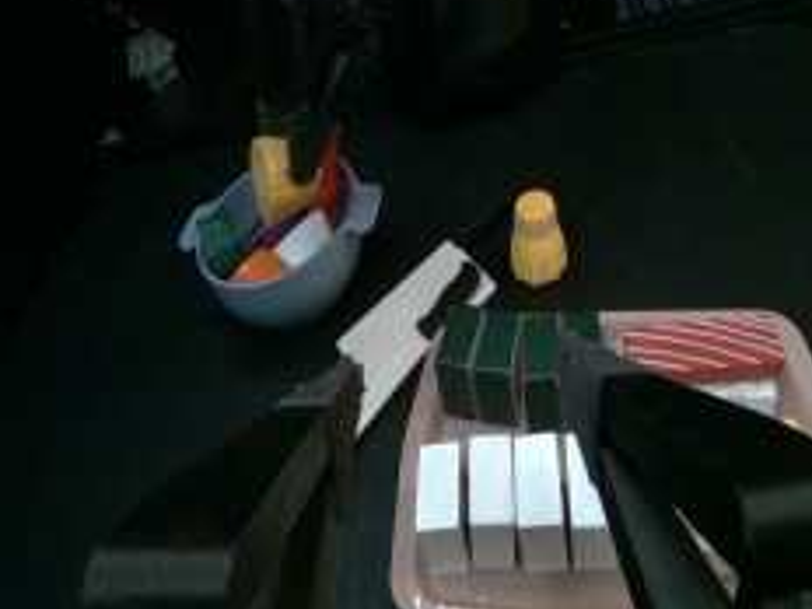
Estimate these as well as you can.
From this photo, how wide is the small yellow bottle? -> roughly 3.6 centimeters
